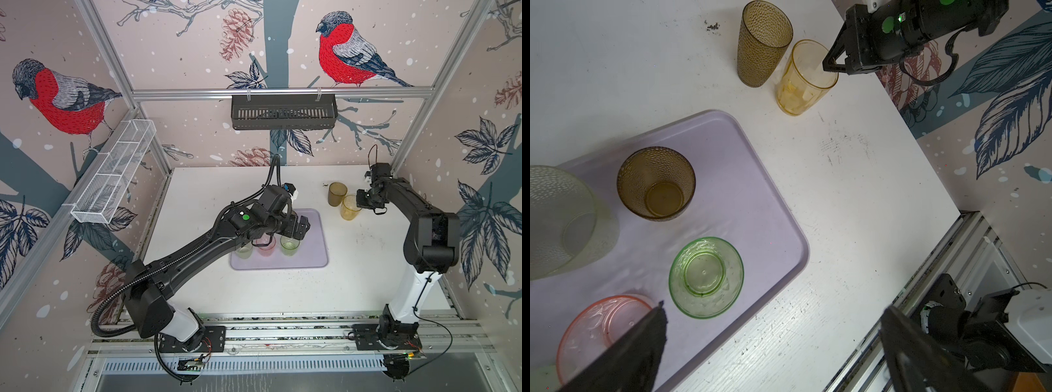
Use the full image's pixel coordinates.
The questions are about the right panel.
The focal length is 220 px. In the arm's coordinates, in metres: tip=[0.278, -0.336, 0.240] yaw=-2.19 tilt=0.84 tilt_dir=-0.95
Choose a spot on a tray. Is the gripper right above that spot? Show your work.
Tray: pixel (766, 203)
Spot straight below the gripper: (712, 285)
Gap right in the picture ≈ 0.075 m
Gap up in the picture ≈ 0.110 m
Picture right, in the arm's axes = (cos(yaw), sin(yaw)) = (cos(-2.19), sin(-2.19)) = (-0.580, -0.814)
Picture up, in the arm's axes = (-sin(yaw), cos(yaw)) = (0.814, -0.580)
Move = gap right × picture right + gap up × picture up = 0.075 × (-0.580, -0.814) + 0.110 × (0.814, -0.580) = (0.046, -0.125) m
Goal = tip + move = (0.278, -0.336) + (0.046, -0.125) = (0.324, -0.461) m
Length of the move = √(0.046² + (-0.125)²) = 0.133 m
Lined up (within 0.02 m)? 0.133 ≥ 0.02, so no
